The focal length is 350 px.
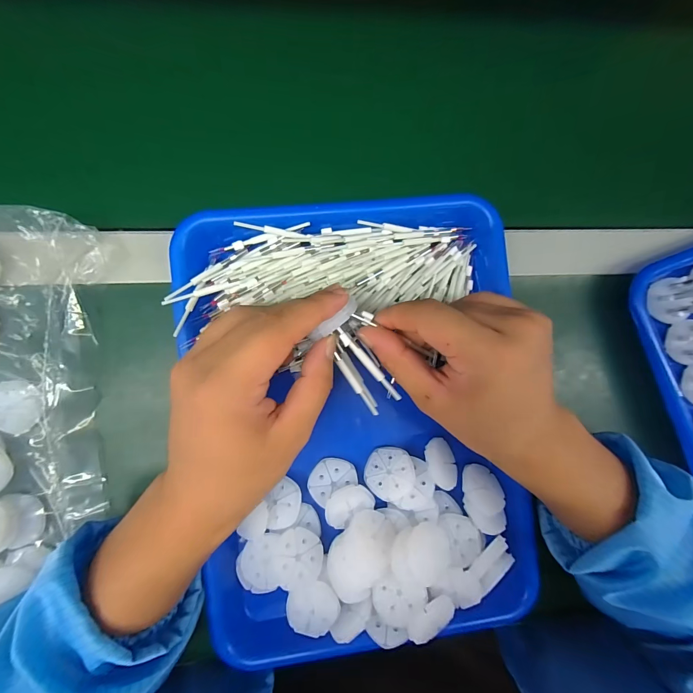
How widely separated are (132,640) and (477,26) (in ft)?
2.795

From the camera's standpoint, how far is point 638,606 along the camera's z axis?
0.721ft

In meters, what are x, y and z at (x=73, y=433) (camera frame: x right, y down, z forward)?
(-0.205, 0.066, 0.259)

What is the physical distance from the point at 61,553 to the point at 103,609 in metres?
0.041

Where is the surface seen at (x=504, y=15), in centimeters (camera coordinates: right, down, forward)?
(24.7, -52.0, 54.2)

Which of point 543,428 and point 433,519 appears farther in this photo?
point 433,519

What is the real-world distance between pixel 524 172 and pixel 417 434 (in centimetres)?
57.4

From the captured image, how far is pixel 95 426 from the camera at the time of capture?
265 mm

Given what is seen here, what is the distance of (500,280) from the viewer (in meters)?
0.271

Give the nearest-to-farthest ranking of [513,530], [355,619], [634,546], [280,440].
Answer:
[280,440] → [634,546] → [355,619] → [513,530]

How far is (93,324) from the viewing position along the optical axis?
26.1 cm

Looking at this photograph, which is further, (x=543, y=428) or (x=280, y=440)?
(x=543, y=428)

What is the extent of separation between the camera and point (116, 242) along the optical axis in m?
0.267

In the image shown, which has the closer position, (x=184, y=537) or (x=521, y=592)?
(x=184, y=537)

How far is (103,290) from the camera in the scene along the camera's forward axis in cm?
26.1

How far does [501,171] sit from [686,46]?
0.863 feet

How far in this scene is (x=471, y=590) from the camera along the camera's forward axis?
251mm

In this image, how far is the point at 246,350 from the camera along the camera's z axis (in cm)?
16.9

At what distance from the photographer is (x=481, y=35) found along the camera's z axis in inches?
22.40

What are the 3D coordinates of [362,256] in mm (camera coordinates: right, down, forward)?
(12, -69, 267)

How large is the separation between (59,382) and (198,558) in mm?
159

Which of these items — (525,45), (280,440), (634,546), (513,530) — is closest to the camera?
(280,440)

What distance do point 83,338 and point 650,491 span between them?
1.306ft
